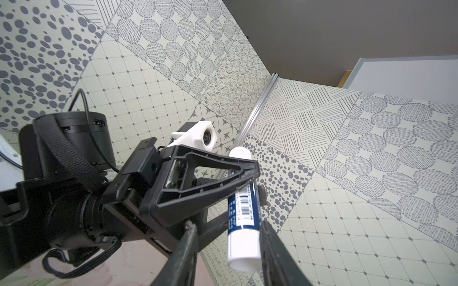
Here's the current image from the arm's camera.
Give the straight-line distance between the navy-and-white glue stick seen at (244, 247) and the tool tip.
Something like 1.2 cm.
